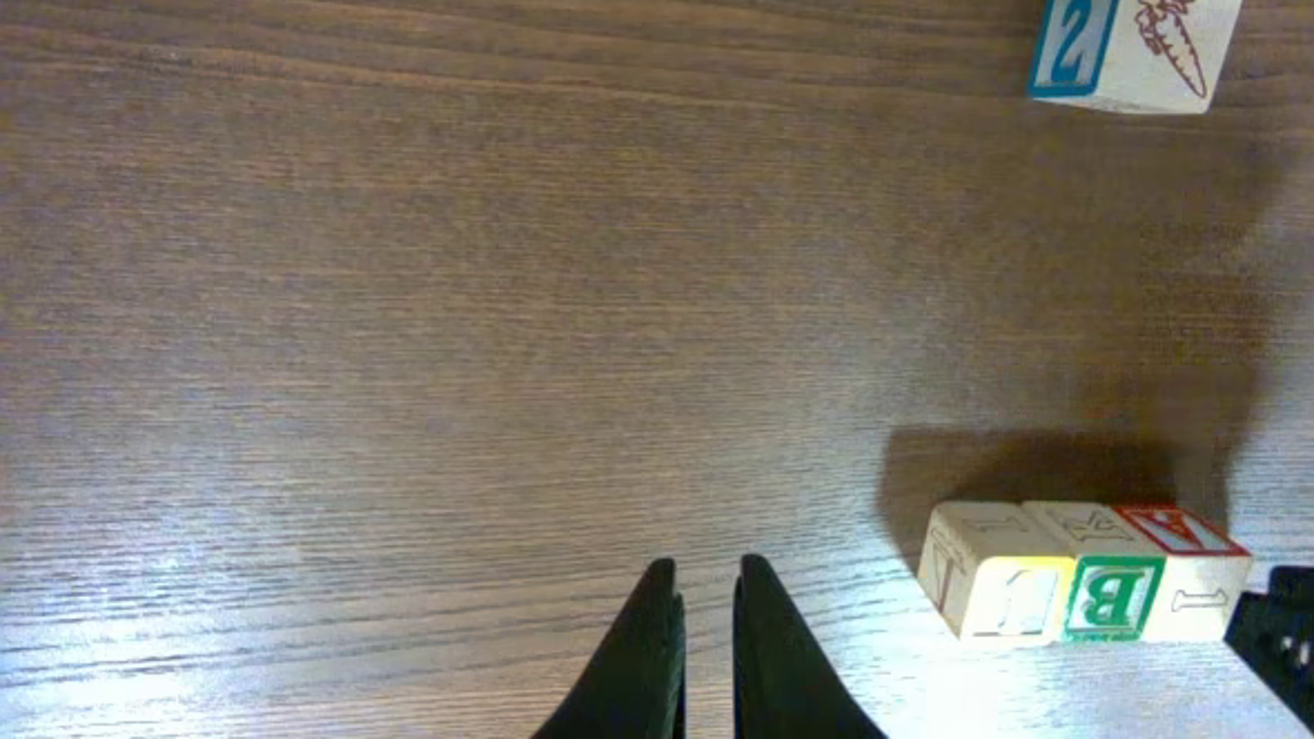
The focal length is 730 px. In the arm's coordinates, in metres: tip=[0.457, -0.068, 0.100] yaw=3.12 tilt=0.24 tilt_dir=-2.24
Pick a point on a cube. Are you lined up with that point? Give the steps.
Cube: pixel (1141, 14)
Where the gripper would land: (655, 357)
Error right in the image ≈ 0.106 m
Error up in the image ≈ 0.087 m
Image right, in the arm's axes = (cos(yaw), sin(yaw)) = (cos(3.12), sin(3.12)) = (-1.000, 0.022)
Image up, in the arm's axes = (-sin(yaw), cos(yaw)) = (-0.022, -1.000)
Move = error right × image right + error up × image up = 0.106 × (-1.000, 0.022) + 0.087 × (-0.022, -1.000) = (-0.108, -0.085) m
Goal = tip + move = (0.457, -0.068) + (-0.108, -0.085) = (0.349, -0.153) m
Distance to move = √((-0.108)² + (-0.085)²) = 0.137 m
Lined up (within 0.02 m)? 0.137 ≥ 0.02, so no
